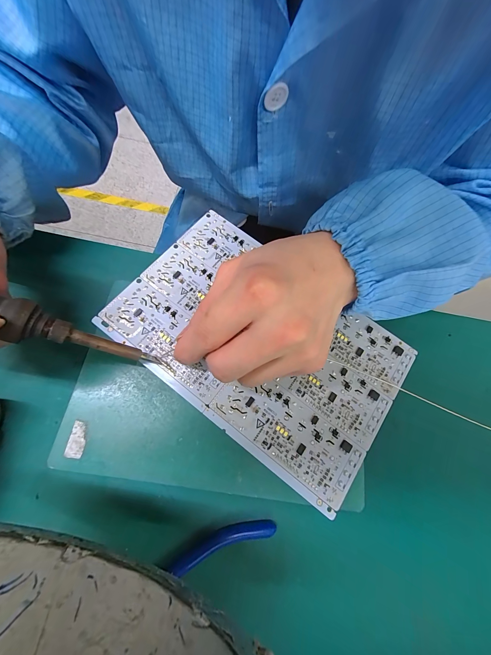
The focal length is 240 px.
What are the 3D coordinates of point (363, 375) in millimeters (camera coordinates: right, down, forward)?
(88, 36, 182)

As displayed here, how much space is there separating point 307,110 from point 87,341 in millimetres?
251

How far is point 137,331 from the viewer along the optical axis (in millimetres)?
179

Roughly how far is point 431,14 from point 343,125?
0.075 meters

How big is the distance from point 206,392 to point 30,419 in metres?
0.131

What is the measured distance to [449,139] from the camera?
0.187 m

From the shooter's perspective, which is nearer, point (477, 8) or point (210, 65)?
point (477, 8)

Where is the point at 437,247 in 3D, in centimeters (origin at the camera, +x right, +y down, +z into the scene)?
(12.6, -5.2, 15.9)

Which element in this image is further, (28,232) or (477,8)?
(28,232)

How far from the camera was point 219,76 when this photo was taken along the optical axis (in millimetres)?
188

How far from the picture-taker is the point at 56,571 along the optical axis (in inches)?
4.82

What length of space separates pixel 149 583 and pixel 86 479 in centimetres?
7.9

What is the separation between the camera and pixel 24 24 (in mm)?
182

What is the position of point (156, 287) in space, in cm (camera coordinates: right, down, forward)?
(-7.0, -3.1, 19.1)

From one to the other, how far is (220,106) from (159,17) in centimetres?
6.2

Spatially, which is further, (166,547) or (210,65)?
(210,65)

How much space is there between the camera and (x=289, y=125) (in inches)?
8.63

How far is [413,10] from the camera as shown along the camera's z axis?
0.467 ft

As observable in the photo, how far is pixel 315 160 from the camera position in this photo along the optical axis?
255mm

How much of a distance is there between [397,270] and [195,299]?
0.469ft

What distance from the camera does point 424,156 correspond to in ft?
0.678
